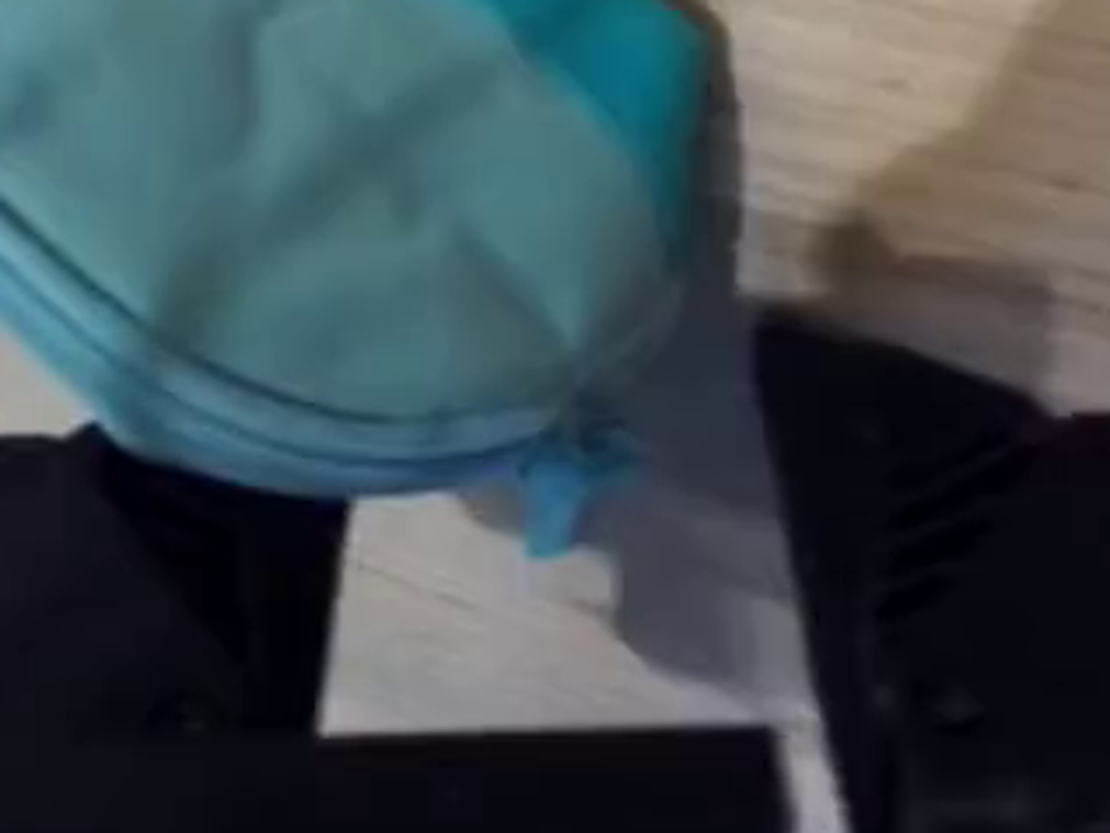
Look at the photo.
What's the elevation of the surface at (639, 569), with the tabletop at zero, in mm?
0
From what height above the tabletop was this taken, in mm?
196
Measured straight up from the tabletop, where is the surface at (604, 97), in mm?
31
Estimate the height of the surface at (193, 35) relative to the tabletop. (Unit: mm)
65
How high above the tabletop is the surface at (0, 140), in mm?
89
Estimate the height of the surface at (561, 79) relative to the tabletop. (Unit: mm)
34
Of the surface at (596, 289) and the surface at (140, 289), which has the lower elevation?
surface at (596, 289)
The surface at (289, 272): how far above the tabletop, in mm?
75
